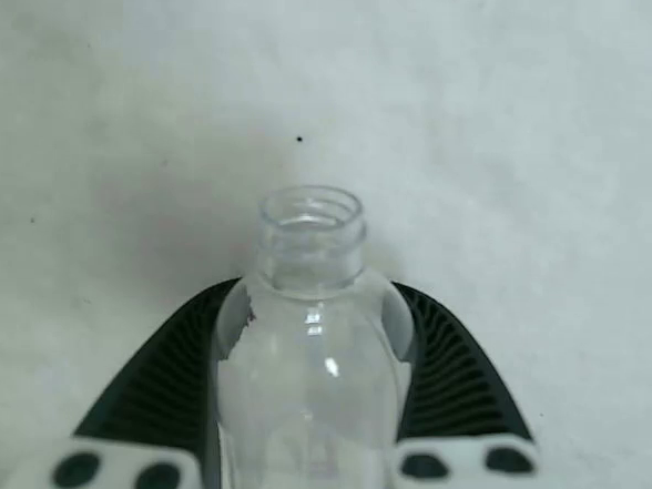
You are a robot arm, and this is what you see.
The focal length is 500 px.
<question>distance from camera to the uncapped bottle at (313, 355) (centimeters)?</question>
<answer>12.7</answer>
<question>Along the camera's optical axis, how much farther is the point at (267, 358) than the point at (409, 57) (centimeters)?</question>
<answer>2.5</answer>
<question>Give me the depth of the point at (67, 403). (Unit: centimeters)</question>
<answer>14.8</answer>
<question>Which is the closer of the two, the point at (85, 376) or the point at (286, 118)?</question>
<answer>point at (286, 118)</answer>
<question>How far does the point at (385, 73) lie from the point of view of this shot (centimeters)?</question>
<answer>10.4</answer>
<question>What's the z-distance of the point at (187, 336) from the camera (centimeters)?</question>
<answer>10.8</answer>
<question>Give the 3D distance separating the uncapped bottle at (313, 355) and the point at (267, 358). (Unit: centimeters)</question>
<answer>1.2</answer>
